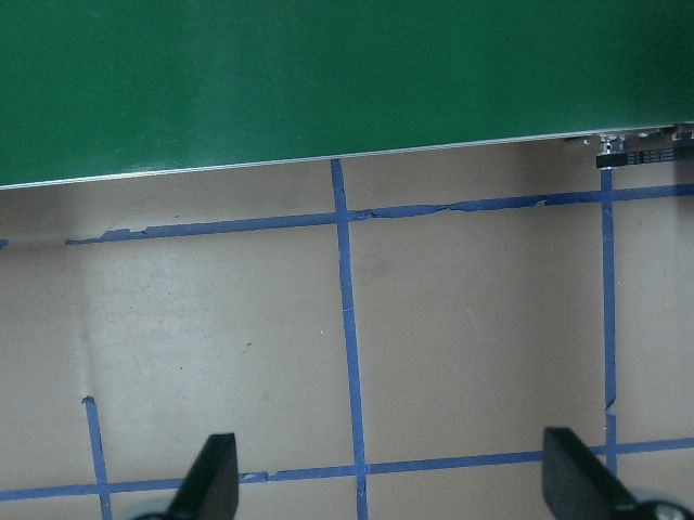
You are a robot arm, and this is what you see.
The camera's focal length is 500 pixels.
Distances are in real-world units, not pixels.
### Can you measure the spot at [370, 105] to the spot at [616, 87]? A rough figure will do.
18 centimeters

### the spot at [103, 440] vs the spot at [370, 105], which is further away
The spot at [103, 440]

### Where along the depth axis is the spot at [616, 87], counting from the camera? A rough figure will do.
37 centimeters

